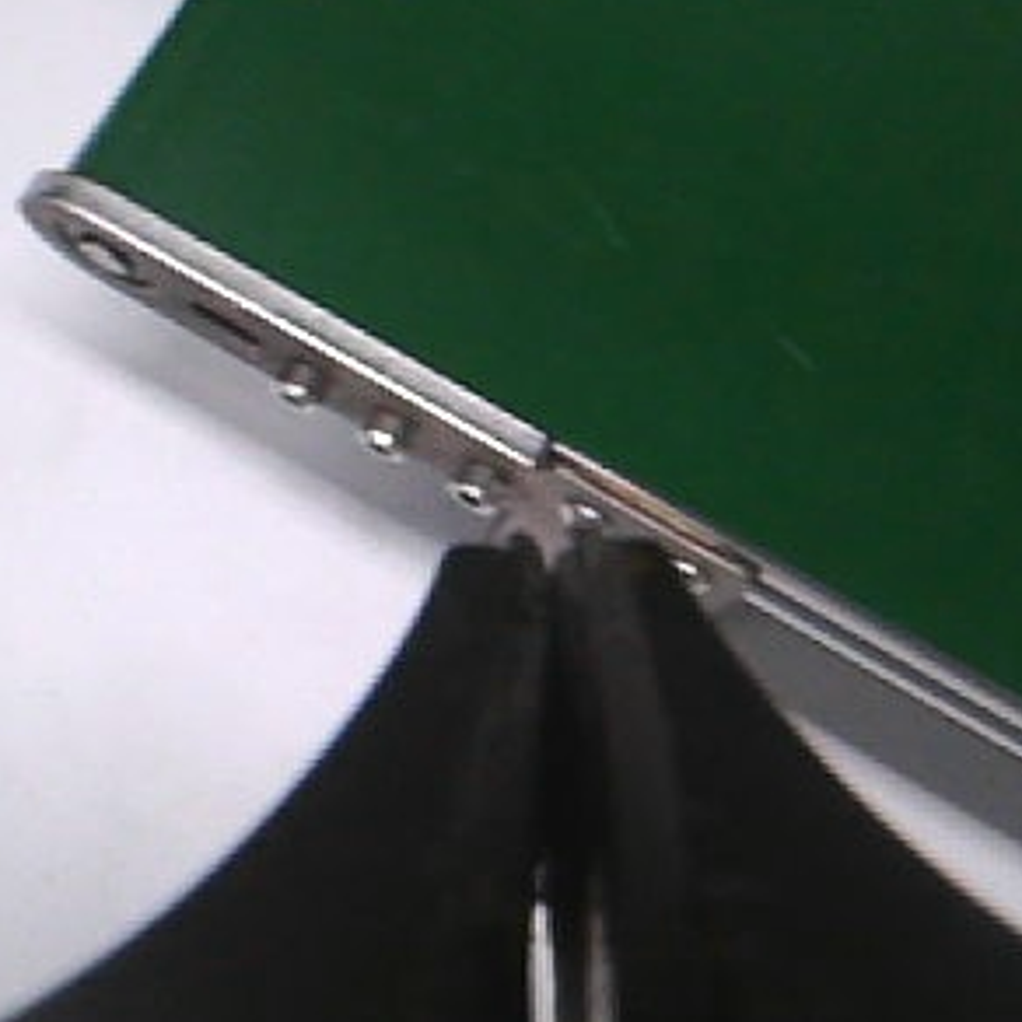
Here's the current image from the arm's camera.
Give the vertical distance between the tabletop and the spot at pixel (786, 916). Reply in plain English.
It's 22.2 centimetres up.
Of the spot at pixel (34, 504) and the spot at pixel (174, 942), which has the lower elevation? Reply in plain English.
The spot at pixel (34, 504) is lower.
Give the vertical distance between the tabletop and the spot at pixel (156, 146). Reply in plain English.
Its height is 7.0 centimetres.
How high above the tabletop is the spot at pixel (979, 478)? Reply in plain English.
Its height is 6.9 centimetres.
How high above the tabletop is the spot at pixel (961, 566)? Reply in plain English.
It's 6.9 centimetres up.
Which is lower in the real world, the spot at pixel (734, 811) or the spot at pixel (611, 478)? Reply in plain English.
It's the spot at pixel (611, 478).
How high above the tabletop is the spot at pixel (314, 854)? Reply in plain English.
It's 21.2 centimetres up.
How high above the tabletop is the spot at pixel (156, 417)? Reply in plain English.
It's 0.0 centimetres up.
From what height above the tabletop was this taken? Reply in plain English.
The camera is at 29.7 centimetres.
